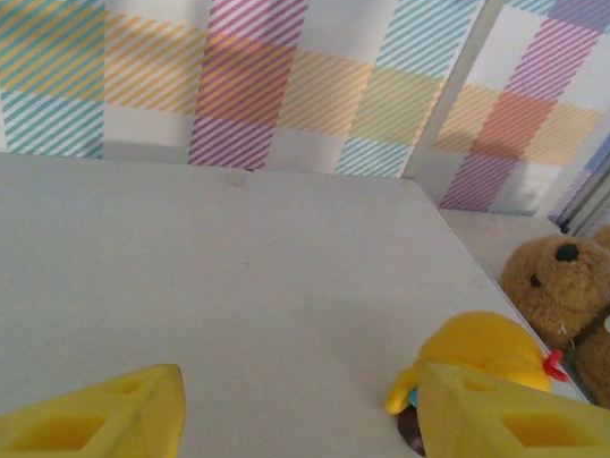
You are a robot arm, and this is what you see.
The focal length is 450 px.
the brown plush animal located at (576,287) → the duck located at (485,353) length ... 13.0 in
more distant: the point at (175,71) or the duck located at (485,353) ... The point at (175,71)
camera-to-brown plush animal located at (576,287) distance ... 15.8 in
